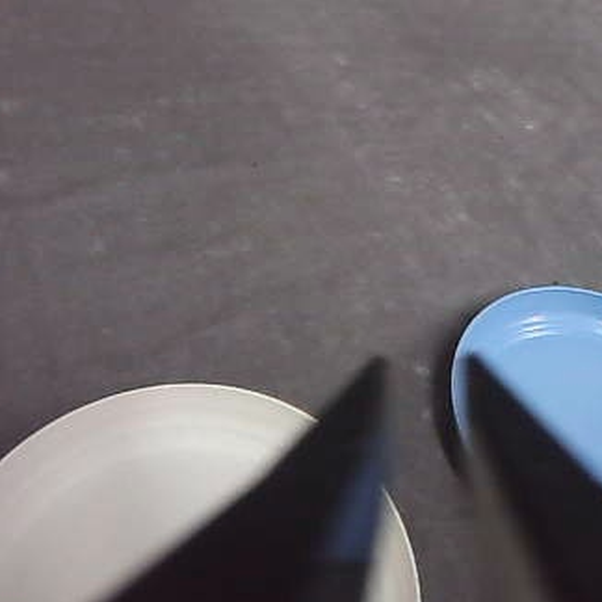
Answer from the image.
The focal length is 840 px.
Determine whether a 0.09 m forward translation of the gripper leaves the fingertips short of the point level with the round cream matte plate at (93,497).
a. No
b. Yes
Answer:
b
Name the horizontal direction in the image that the round cream matte plate at (93,497) should be moved to align with the gripper.
a. left
b. right
Answer:
b
